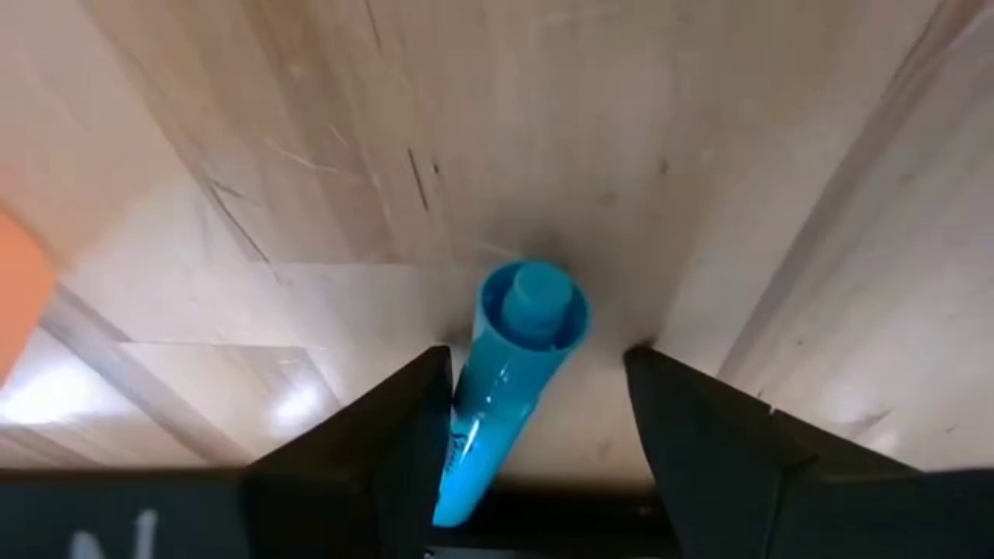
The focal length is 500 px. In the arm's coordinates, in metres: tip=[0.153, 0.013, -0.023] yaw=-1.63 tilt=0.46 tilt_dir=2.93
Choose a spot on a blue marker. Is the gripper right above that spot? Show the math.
Blue marker: pixel (505, 387)
Where the gripper would land: (547, 370)
Offset right in the picture ≈ -0.008 m
Offset up in the picture ≈ 0.017 m (measured in the arm's xy plane; from this camera angle, the point appears below the landing spot)
Picture right, in the arm's axes = (cos(yaw), sin(yaw)) = (cos(-1.63), sin(-1.63)) = (-0.059, -0.998)
Picture up, in the arm's axes = (-sin(yaw), cos(yaw)) = (0.998, -0.059)
Move = offset right × picture right + offset up × picture up = -0.008 × (-0.059, -0.998) + 0.017 × (0.998, -0.059) = (0.017, 0.007) m
New position = tip + move = (0.153, 0.013) + (0.017, 0.007) = (0.170, 0.020) m
Distance to move = √(0.017² + 0.007²) = 0.018 m
Lined up (within 0.02 m)? 0.018 < 0.02, so yes
